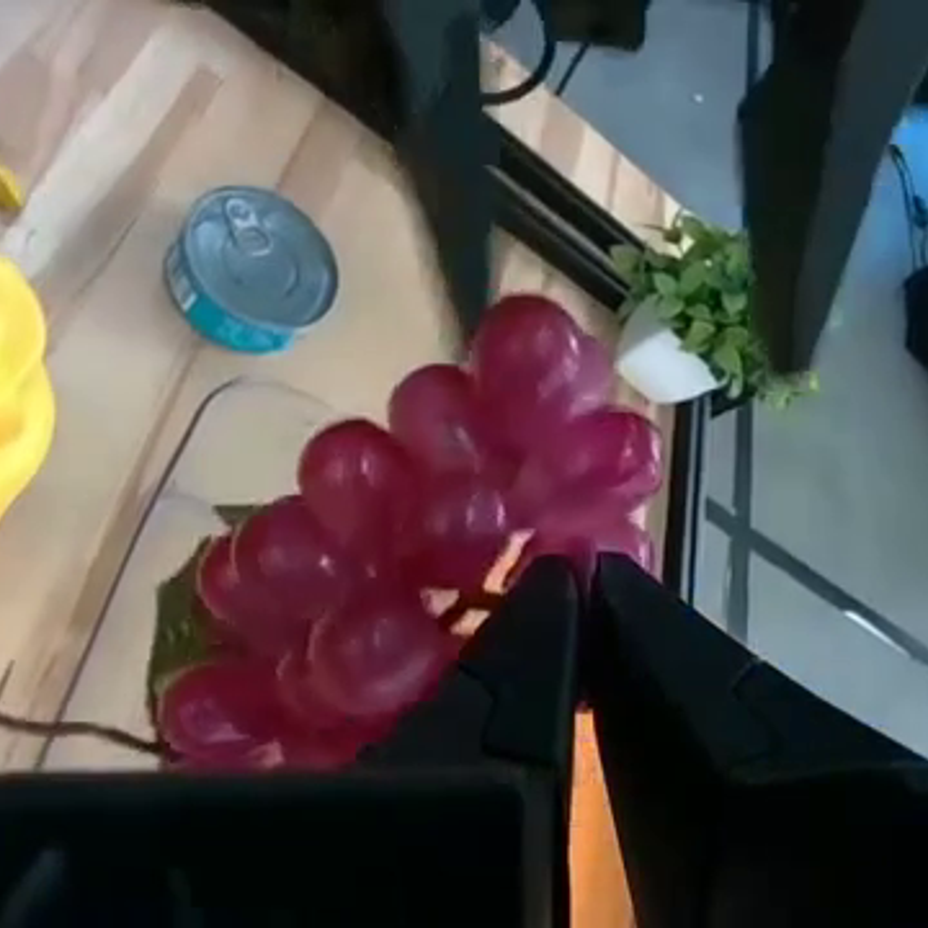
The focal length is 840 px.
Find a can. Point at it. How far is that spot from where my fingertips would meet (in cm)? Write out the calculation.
Where the fingertips would meet: pixel (599, 600), depth ≈ 10.9 cm
Can: pixel (248, 259), depth ≈ 43.3 cm
Ahead = object depth - fingertip depth = 43.3 - 10.9 = 32.4 cm
Right of the fingertips ≈ -14.9 cm
Down from the fingertips ≈ -12.1 cm
Total distance = sqrt(ahead^2 + right^2 + down^2) = sqrt(32.4^2 + (-14.9)^2 + (-12.1)^2) = 37.7 cm
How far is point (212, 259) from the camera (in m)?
0.42
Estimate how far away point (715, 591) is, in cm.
201.9
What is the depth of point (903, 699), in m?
2.40
